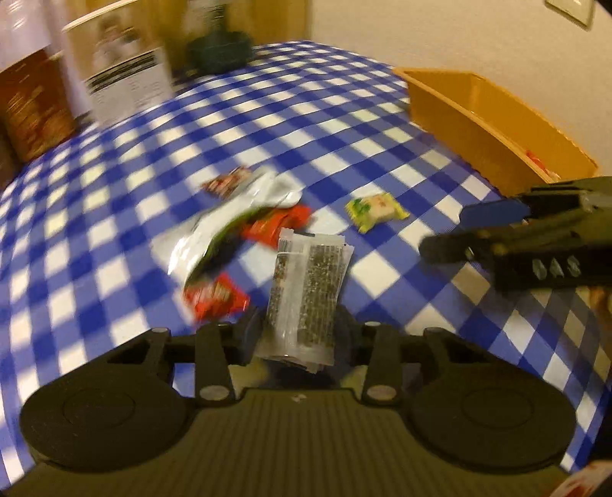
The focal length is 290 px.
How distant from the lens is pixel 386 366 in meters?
0.07

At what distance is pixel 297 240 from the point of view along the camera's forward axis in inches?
6.52

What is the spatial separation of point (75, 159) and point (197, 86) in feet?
0.76

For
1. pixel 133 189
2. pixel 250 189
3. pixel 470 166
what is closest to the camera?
pixel 250 189

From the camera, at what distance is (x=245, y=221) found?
0.658 ft

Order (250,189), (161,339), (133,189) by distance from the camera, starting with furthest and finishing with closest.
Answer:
(133,189) > (250,189) > (161,339)

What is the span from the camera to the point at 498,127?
1.124ft

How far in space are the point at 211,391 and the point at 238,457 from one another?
0.02 metres

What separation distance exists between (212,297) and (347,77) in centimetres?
43.2

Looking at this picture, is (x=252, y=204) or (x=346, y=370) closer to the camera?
(x=346, y=370)

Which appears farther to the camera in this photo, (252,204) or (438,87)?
(438,87)

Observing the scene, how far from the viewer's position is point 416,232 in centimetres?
21.6

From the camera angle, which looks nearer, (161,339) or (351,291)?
(161,339)

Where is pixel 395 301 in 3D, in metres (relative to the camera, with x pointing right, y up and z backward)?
(0.065, -0.040, -0.180)

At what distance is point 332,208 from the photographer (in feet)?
0.76

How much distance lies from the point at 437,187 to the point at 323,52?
1.486ft

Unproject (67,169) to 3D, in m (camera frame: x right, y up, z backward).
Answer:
(-0.307, 0.096, -0.279)

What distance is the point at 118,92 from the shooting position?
12.45 inches

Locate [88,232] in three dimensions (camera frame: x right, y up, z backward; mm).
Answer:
(-196, 8, -215)

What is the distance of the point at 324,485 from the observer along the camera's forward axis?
1.37 inches

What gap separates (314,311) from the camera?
0.487ft

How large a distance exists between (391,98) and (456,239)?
324 mm

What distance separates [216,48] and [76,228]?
1.217 ft
